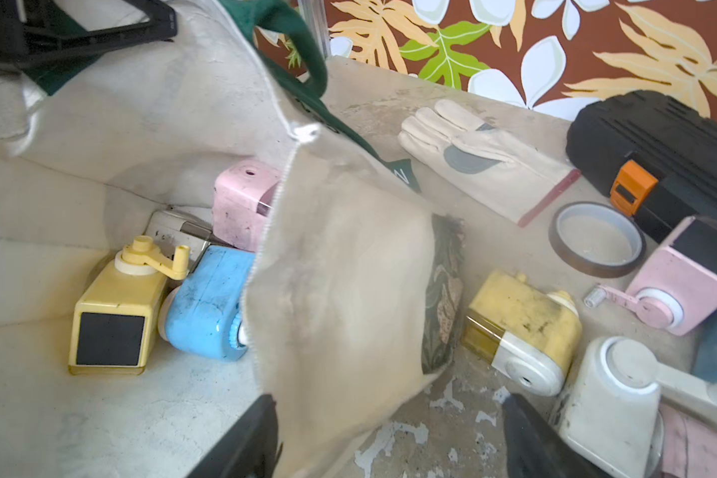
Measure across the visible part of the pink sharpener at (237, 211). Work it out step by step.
Actual span ~ 7.6 cm
Edge pixels: (227, 242), (254, 160)
Apparent span = sqrt((254 - 227)**2 + (242 - 160)**2) = 86 px
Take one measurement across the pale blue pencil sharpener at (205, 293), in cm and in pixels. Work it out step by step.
Actual span ~ 8.8 cm
Edge pixels: (200, 355), (210, 245)
Apparent span = sqrt((210 - 200)**2 + (355 - 245)**2) = 110 px
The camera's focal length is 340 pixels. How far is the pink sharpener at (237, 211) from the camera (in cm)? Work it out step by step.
Distance = focal length * actual span / apparent span = 340 * 7.6 / 86 = 30.0 cm
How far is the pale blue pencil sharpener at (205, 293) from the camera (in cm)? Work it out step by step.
Distance = focal length * actual span / apparent span = 340 * 8.8 / 110 = 27.2 cm
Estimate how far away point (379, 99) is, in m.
0.609
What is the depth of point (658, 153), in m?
0.364
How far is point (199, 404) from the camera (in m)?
0.265
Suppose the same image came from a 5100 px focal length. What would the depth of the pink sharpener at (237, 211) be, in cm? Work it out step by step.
Distance = focal length * actual span / apparent span = 5100 * 7.6 / 86 = 450.7 cm
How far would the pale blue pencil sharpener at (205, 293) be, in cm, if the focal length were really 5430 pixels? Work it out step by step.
Distance = focal length * actual span / apparent span = 5430 * 8.8 / 110 = 434.4 cm
